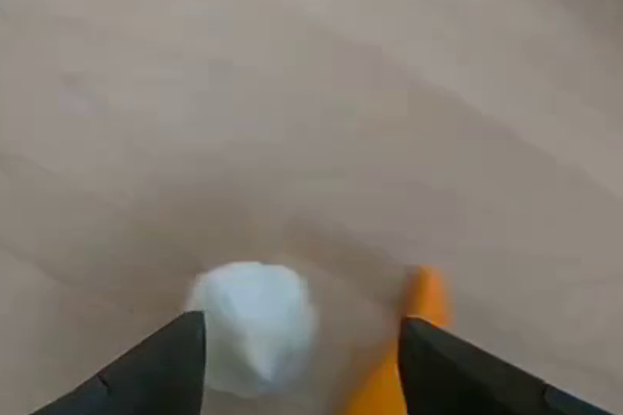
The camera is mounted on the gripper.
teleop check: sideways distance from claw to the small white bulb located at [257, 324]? 1.2 centimeters left
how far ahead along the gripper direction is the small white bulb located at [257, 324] 1.4 centimeters
